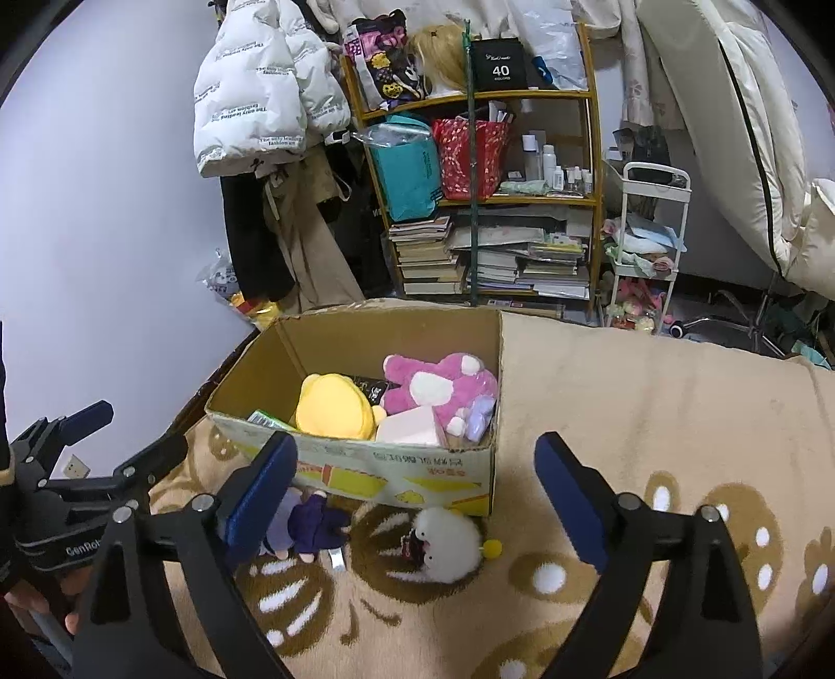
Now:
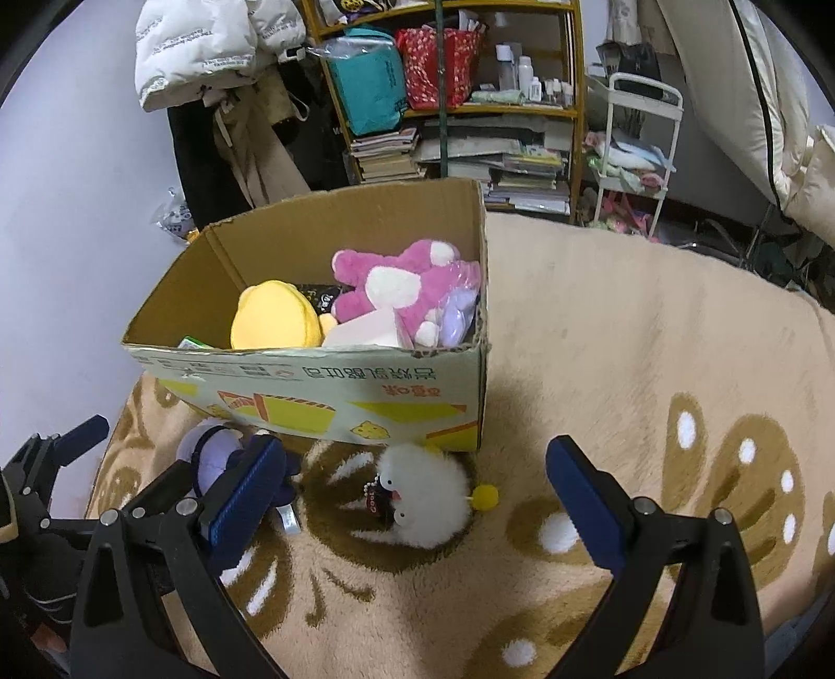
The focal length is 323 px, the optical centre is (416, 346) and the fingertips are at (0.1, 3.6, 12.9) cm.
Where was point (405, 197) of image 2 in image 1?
[444, 318]
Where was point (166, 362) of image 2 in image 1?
[251, 432]
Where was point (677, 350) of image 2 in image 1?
[662, 436]
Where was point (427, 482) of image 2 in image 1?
[451, 535]
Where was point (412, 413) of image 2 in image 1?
[443, 486]
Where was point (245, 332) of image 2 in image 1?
[310, 415]
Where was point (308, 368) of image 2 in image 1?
[377, 453]
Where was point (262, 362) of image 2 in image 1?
[343, 446]
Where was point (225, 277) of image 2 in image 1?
[288, 362]
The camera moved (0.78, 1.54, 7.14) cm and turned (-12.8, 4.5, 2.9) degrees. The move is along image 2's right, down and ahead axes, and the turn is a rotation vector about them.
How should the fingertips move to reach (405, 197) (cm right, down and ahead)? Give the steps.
Same point in image 1: (444, 318)
Lens distortion: too large to triangulate
Depth by eye ≈ 21.0 cm
Right of the camera ≈ -0.7 cm
Down from the camera ≈ -10.5 cm
From the fingertips = (right, down, depth) - fingertips = (-0.7, -10.5, 21.0) - (0.1, 3.6, 12.9) = (-0.8, -14.1, 8.1) cm
Between the fingers? no
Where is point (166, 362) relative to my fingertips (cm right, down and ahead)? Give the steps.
Same point in image 1: (251, 432)
Lens distortion: too large to triangulate
Depth by eye ≈ 15.3 cm
Right of the camera ≈ -15.2 cm
Down from the camera ≈ 0.9 cm
From the fingertips = (right, down, depth) - fingertips = (-15.2, 0.9, 15.3) - (0.1, 3.6, 12.9) = (-15.3, -2.7, 2.4) cm
Between the fingers? no
